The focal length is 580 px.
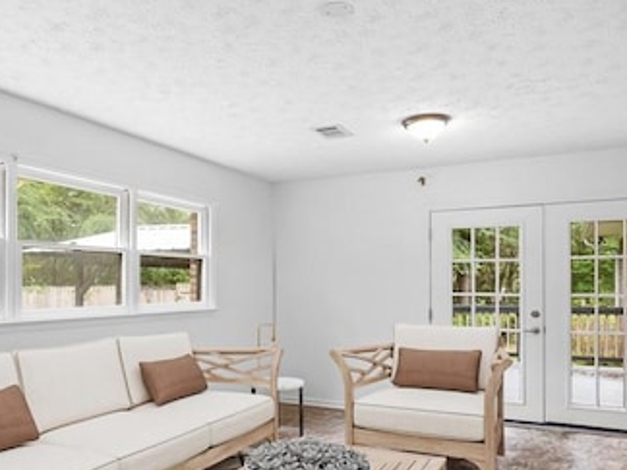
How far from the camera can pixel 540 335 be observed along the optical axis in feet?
17.5

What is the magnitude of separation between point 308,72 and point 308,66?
82 millimetres

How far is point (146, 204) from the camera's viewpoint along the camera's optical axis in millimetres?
4753

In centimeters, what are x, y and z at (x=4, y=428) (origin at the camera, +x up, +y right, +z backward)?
(-93, -148, -263)

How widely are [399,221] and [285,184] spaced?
1.36m

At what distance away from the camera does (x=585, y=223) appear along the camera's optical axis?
5285 mm

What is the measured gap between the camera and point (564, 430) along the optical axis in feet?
16.7

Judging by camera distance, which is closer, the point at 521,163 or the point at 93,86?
the point at 93,86

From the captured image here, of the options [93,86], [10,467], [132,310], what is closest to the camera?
[10,467]

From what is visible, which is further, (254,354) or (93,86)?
(254,354)

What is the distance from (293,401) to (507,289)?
2.57 metres

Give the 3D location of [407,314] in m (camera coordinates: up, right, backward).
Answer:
(-0.80, 0.92, -5.87)

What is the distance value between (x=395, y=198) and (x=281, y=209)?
1292 millimetres

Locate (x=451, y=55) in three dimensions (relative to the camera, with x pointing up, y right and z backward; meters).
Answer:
(0.91, 0.70, -3.10)

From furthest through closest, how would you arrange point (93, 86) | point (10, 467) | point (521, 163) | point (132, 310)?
point (521, 163) → point (132, 310) → point (93, 86) → point (10, 467)

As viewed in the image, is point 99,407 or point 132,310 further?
point 132,310

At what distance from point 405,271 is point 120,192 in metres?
2.91

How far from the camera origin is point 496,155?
17.8 feet

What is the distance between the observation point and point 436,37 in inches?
113

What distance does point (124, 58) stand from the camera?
9.89 feet

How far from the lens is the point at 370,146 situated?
501 cm

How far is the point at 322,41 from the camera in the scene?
2.90 meters

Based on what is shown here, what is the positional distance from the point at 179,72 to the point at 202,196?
215 centimetres
